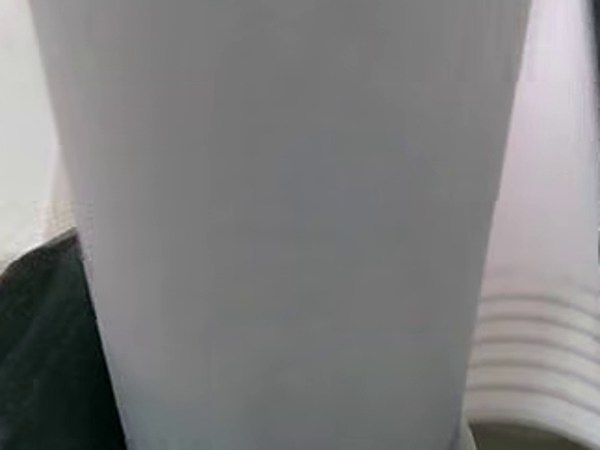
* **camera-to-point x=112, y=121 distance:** 54 mm
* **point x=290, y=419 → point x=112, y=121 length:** 28 mm
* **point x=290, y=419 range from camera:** 63 mm
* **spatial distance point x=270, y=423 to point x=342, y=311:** 12 mm
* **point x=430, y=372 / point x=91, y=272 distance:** 30 mm
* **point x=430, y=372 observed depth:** 66 mm
